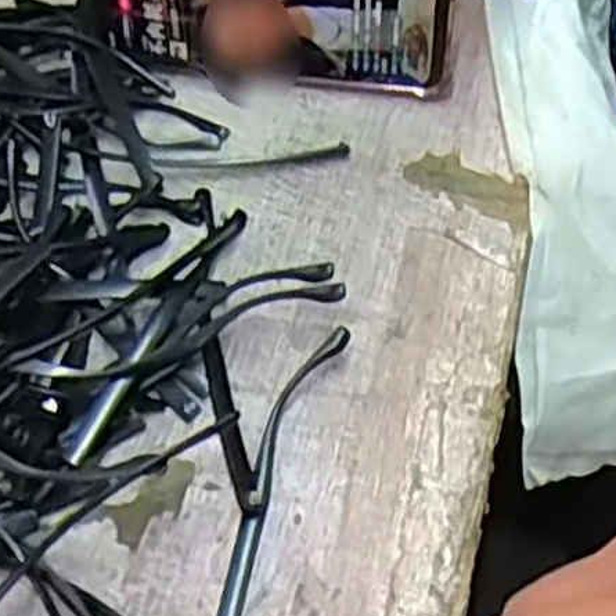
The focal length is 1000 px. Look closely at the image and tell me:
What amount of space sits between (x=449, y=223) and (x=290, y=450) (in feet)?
0.407

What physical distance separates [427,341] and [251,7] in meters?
0.164

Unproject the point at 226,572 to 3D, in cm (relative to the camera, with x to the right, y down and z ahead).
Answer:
(-2.9, 9.4, 36.2)

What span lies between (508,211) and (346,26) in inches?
4.37

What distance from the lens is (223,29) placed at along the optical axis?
455mm

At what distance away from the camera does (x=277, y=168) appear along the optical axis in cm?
45.3

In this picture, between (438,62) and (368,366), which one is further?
(438,62)

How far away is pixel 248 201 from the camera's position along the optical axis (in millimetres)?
447

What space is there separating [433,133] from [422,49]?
0.125ft

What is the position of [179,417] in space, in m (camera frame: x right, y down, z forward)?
(-0.049, 0.042, 0.393)

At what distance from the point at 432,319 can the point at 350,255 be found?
46 millimetres

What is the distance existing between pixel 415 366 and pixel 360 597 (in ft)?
0.311

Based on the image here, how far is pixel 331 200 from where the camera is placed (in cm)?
44.6

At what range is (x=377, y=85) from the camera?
47.0cm

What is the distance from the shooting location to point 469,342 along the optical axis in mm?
402

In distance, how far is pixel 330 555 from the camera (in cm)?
36.2

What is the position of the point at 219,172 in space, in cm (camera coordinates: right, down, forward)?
(-3.9, -6.1, 45.6)

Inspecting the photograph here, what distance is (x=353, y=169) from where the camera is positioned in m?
0.453

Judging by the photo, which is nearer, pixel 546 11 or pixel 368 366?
pixel 368 366

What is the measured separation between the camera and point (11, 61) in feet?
1.562
